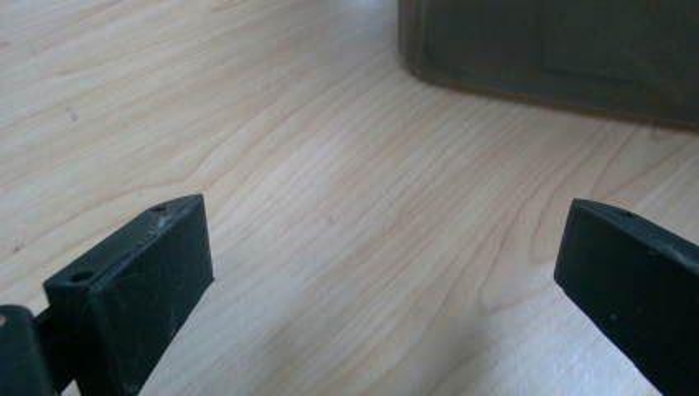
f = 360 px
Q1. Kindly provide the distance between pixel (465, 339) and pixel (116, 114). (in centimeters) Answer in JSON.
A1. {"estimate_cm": 18.7}

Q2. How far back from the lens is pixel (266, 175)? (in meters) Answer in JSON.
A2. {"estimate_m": 0.154}

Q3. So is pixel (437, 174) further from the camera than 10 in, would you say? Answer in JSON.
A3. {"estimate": false}

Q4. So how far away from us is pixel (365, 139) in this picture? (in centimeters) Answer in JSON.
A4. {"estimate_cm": 16.3}

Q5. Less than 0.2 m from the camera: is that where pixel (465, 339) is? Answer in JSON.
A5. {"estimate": true}

